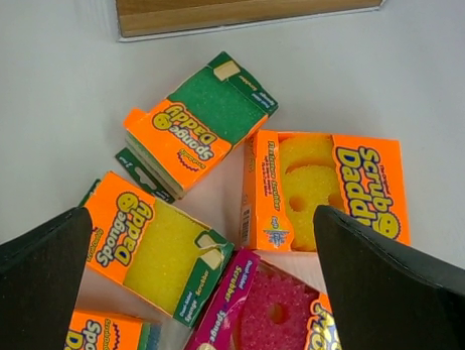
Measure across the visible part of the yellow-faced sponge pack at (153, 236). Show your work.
True size ~ 6.8 cm
Edge pixels: (125, 285), (171, 206)
Size in pixels = sqrt((171 - 125)**2 + (285 - 206)**2) = 91 px
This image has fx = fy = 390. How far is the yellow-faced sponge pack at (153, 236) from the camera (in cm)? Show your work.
Distance = focal length * true size / size in pixels = 390 * 6.8 / 91 = 29.1 cm
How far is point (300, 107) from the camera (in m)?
0.40
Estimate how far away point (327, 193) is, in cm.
33.4
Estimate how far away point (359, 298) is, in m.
0.11
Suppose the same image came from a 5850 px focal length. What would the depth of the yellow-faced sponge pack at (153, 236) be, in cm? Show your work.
Distance = focal length * true size / size in pixels = 5850 * 6.8 / 91 = 437.1 cm
